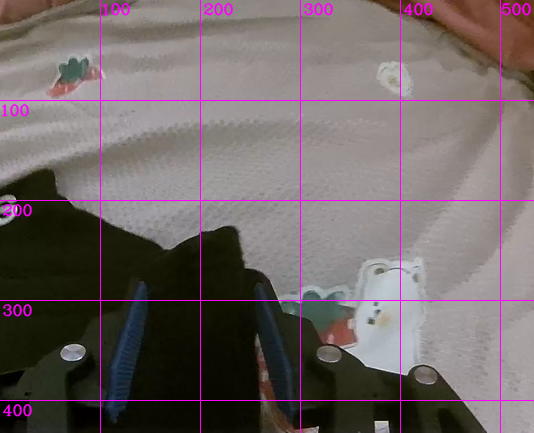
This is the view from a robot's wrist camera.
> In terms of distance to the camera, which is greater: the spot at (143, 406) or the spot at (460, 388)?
the spot at (460, 388)
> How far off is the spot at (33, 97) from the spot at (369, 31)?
12.6 inches
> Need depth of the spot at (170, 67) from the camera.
10.0 inches
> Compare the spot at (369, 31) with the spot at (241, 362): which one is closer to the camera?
the spot at (241, 362)
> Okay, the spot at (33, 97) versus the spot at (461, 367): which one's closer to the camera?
the spot at (461, 367)
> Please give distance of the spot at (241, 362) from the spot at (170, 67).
9.2 inches
